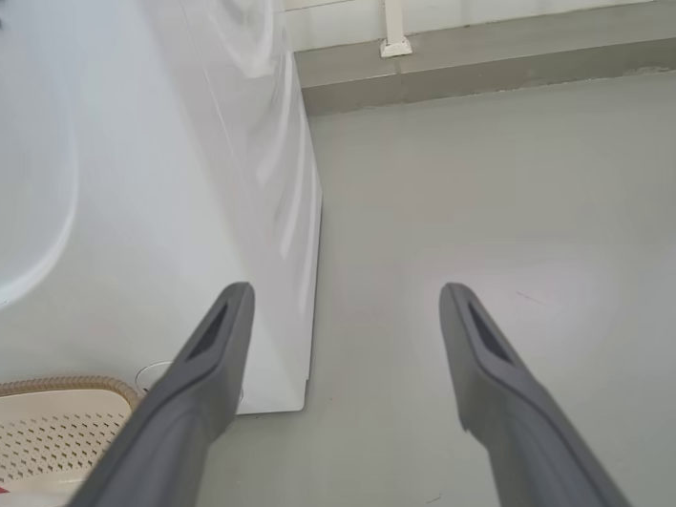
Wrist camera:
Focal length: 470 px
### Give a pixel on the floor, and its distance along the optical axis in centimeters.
x=628, y=212, 72.8cm

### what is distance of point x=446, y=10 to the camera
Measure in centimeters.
It's roughly 121.5cm from the lens.

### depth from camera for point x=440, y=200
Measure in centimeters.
I'd estimate 82.2cm.

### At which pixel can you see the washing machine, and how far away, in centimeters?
x=150, y=163, 31.1cm

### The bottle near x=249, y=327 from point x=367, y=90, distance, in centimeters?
I don't see any bottle in this image.

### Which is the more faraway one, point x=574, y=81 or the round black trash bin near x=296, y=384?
There isn't a round black trash bin in this view.

